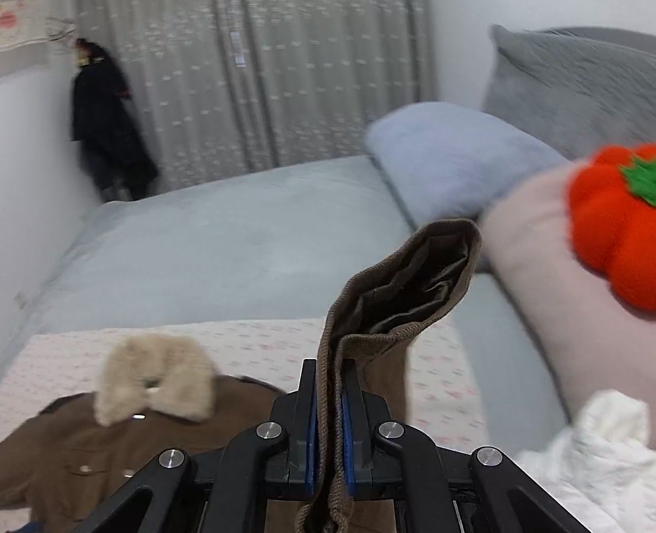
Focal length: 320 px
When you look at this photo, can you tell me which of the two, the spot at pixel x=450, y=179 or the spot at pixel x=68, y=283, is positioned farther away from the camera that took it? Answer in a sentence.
Looking at the spot at pixel x=450, y=179 and the spot at pixel x=68, y=283, the one further back is the spot at pixel x=68, y=283.
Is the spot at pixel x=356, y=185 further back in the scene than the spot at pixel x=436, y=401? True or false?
True.
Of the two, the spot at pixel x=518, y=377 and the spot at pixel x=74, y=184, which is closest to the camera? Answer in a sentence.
Between the spot at pixel x=518, y=377 and the spot at pixel x=74, y=184, the lens is nearest to the spot at pixel x=518, y=377.
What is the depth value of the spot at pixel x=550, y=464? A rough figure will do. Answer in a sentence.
Judging by eye, the spot at pixel x=550, y=464 is 0.26 meters from the camera.
